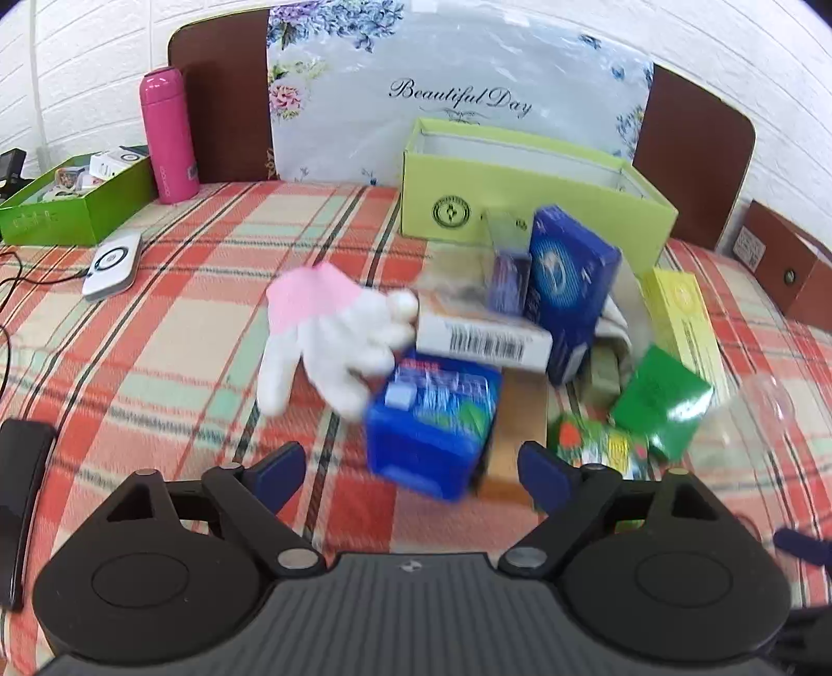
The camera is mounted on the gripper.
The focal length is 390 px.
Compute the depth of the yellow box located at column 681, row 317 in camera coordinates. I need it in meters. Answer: About 0.248 meters
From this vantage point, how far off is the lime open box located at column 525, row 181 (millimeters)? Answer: About 311 millimeters
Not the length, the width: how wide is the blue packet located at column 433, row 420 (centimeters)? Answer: About 5.6 centimeters
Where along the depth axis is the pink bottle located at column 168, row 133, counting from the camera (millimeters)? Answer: About 373 millimeters
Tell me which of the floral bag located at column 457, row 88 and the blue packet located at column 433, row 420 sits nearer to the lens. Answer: The blue packet
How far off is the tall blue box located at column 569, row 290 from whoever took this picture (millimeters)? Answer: About 211 millimeters
